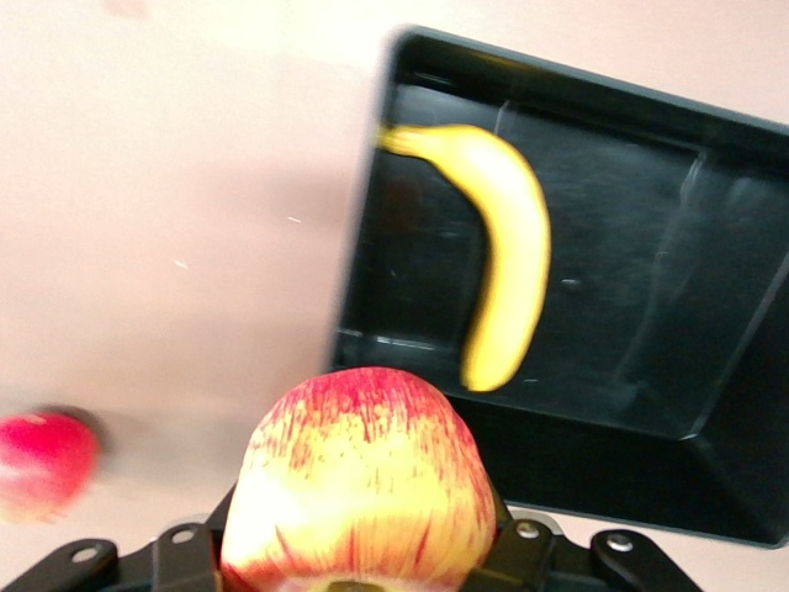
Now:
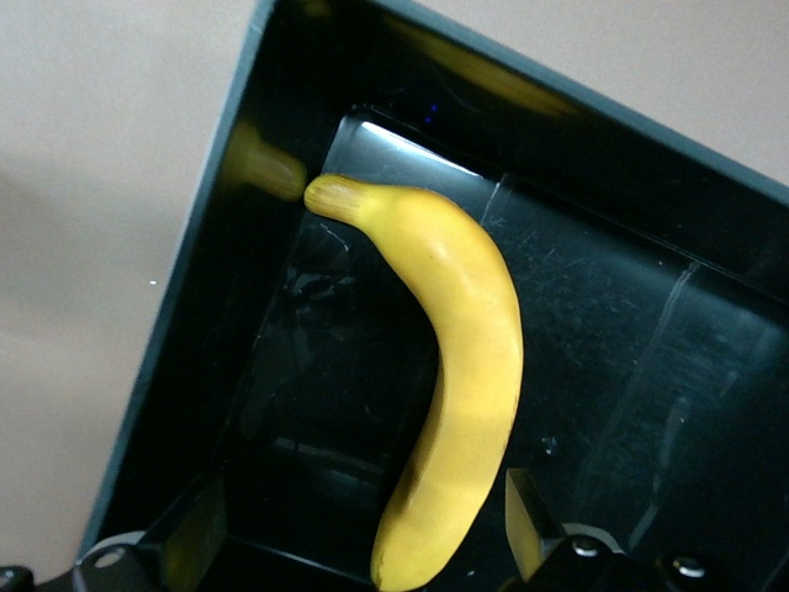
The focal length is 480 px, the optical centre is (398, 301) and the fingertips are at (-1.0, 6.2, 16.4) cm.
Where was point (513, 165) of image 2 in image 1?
[520, 97]
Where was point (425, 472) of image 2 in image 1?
[492, 311]
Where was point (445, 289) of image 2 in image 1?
[489, 189]
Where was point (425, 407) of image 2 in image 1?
[480, 270]
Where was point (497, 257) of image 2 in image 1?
[524, 165]
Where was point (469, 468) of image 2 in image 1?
[519, 305]
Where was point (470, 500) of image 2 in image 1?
[523, 322]
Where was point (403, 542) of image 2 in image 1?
[485, 355]
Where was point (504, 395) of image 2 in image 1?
[538, 254]
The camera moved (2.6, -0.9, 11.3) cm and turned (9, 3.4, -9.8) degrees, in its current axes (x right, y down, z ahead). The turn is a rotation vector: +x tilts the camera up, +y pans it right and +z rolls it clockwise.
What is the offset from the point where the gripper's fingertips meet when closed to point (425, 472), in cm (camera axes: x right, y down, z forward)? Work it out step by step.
In image 1: (492, 311)
Lens distortion: small
Without the rotation = (492, 311) rotated by (-9, -3.4, 9.8) degrees = (455, 400)
Shift in y = 400 − 472 = -72 px
Pixels from centre = 400 − 301 = 99 px
Depth = (focal length × move down − pixels from centre × move ahead) ÷ shift = (480 × (-0.9) − 99 × 11.3) ÷ (-72) = (-432 − 1118.7) ÷ (-72) = -1550.7 ÷ (-72) = 21.5 cm
Right of the camera = (x − centre x) × depth ÷ focal length = (425 − 398) × 21.5 ÷ 480 = 1.2 cm
Down from the camera = (y − centre y) × depth ÷ focal length = (472 − 301) × 21.5 ÷ 480 = 7.7 cm
From the fingertips = (right, down, depth) − fingertips = (1.2, 7.7, 21.5) − (-1.0, 6.2, 16.4) = (2.2, 1.5, 5.1) cm
Between the fingers? no
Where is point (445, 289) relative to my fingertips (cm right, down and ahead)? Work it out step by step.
In image 1: (489, 189)
Lens distortion: small
Without the rotation = (489, 189) rotated by (-9, -3.4, 9.8) degrees = (469, 281)
Shift in x = 469 − 445 = 24 px
Pixels from centre = 469 − 398 = 71 px
Depth = (focal length × move right − pixels from centre × move ahead) ÷ shift = (480 × 2.6 − 71 × 11.3) ÷ 24 = (1248 − 802.3) ÷ 24 = 445.7 ÷ 24 = 18.6 cm
Right of the camera = (x − centre x) × depth ÷ focal length = (445 − 398) × 18.6 ÷ 480 = 1.8 cm
Down from the camera = (y − centre y) × depth ÷ focal length = (289 − 301) × 18.6 ÷ 480 = -0.5 cm
From the fingertips = (right, down, depth) − fingertips = (1.8, -0.5, 18.6) − (-1.0, 6.2, 16.4) = (2.8, -6.7, 2.2) cm
Between the fingers? no
